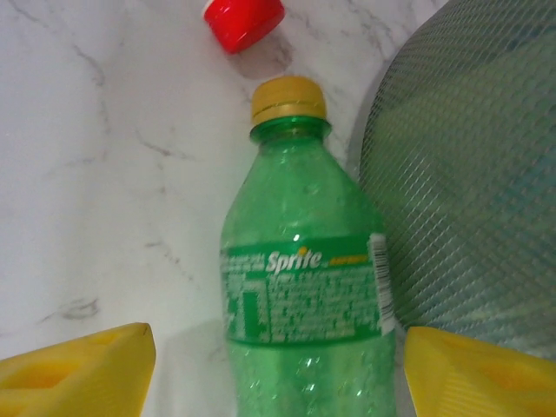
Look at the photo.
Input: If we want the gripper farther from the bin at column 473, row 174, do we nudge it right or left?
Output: Left.
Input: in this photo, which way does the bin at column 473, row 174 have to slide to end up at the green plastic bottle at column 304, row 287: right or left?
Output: Left.
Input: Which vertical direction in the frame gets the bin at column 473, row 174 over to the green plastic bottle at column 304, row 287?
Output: Down.
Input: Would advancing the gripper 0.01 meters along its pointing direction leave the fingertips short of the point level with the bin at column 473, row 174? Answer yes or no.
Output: Yes.
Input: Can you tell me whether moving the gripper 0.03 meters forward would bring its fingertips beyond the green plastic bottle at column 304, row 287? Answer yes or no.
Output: Yes.
